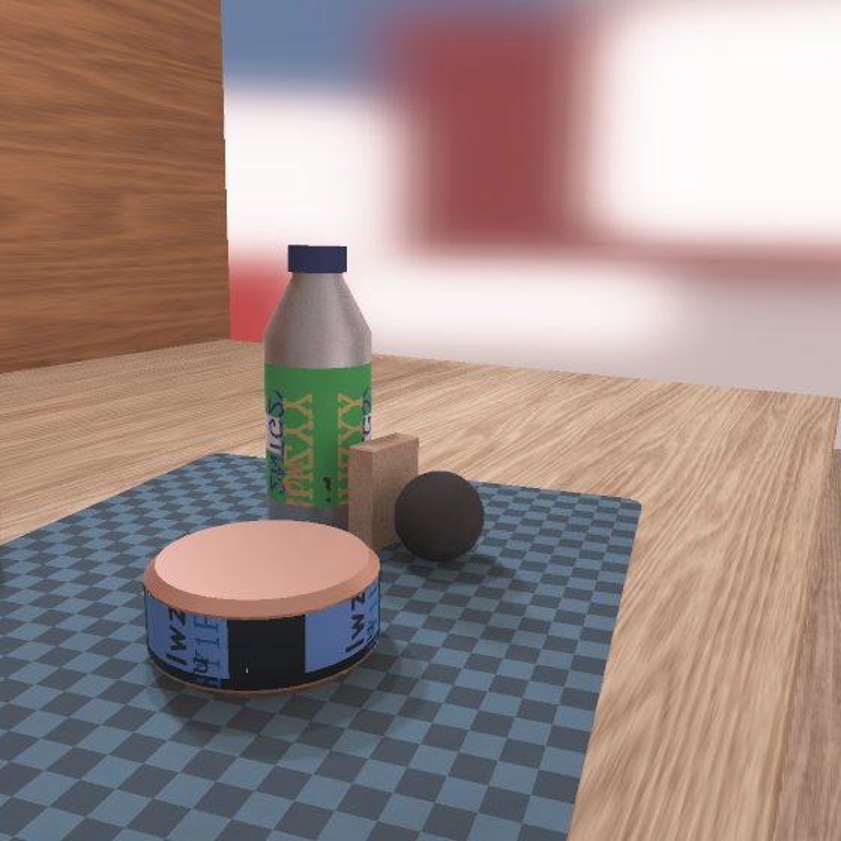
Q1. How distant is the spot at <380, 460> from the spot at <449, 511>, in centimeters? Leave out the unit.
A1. 5

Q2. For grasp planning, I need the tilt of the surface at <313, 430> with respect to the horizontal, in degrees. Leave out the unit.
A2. 90

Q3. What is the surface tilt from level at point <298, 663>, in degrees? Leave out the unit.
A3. 90

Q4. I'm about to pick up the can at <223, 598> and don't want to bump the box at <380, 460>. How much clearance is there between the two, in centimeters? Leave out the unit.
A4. 5

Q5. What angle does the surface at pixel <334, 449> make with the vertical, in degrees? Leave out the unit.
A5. 0

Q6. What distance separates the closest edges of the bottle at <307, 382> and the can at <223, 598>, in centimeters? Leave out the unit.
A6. 7

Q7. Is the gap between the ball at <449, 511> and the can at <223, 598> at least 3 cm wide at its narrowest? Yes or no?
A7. Yes.

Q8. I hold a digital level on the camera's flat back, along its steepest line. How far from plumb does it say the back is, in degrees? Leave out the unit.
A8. 13

